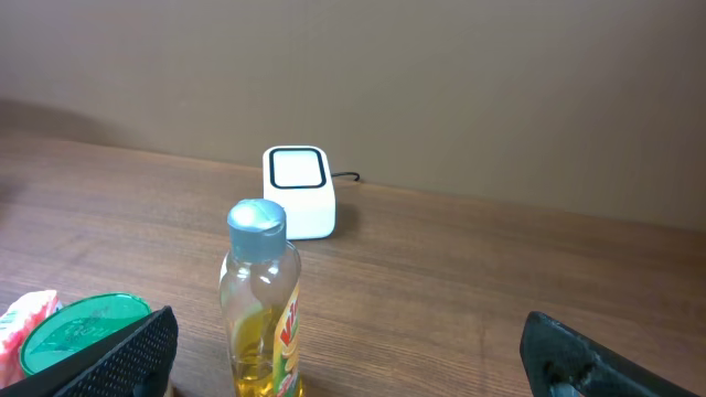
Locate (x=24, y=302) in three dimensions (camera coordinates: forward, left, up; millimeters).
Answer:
(265, 243, -79)

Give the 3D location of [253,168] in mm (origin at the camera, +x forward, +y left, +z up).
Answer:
(669, 180, 55)

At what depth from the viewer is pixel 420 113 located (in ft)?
1.886

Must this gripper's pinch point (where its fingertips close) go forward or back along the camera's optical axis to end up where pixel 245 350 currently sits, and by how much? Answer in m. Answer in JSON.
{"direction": "forward", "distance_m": 0.118}

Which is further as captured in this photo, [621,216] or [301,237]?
[621,216]

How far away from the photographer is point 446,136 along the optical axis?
582 mm

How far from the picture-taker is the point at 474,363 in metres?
0.308

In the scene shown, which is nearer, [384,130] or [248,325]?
[248,325]

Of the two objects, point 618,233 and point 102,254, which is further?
point 618,233

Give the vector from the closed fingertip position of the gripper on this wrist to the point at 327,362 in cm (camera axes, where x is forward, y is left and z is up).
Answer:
(20.5, 1.9, -10.4)

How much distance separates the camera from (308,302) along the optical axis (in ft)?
1.186

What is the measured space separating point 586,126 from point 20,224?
0.792 m

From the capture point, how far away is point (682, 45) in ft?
1.533

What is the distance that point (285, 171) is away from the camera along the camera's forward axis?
1.559 feet

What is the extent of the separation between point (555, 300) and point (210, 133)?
611 mm

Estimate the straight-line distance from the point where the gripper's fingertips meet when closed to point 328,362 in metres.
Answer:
0.230

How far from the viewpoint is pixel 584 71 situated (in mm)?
502

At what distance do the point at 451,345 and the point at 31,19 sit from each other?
0.887 meters

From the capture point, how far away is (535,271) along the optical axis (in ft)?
1.422

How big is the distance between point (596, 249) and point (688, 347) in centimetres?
16.4

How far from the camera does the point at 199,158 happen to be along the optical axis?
69.3 centimetres

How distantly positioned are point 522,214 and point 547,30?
270 millimetres

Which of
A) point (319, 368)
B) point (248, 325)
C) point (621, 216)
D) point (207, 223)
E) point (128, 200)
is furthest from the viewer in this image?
point (621, 216)

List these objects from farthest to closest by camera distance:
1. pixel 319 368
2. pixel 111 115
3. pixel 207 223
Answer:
pixel 111 115 > pixel 207 223 > pixel 319 368

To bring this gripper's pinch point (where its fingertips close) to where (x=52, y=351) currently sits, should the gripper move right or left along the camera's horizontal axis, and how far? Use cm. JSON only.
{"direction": "left", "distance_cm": 16.6}

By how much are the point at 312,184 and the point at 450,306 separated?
221mm

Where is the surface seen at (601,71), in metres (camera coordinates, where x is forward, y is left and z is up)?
(0.498, -0.354, 0.178)
